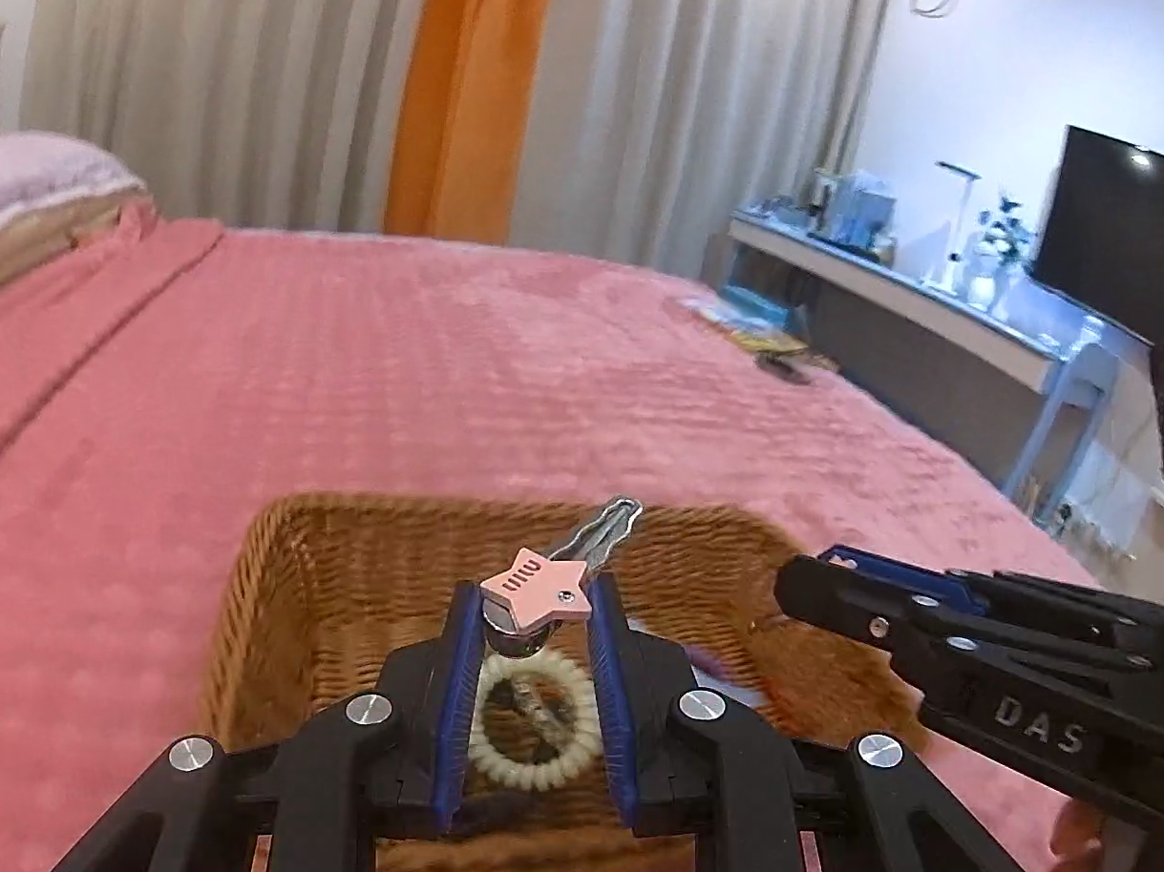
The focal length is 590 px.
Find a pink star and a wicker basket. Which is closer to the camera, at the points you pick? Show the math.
Pink star: at (540, 589), depth ~ 12.1 cm
Wicker basket: at (334, 580), depth ~ 27.7 cm
Comparison: 12.1 < 27.7
Answer: pink star
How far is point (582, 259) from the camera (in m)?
1.310
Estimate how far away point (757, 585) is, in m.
0.316
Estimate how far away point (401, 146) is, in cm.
164.8
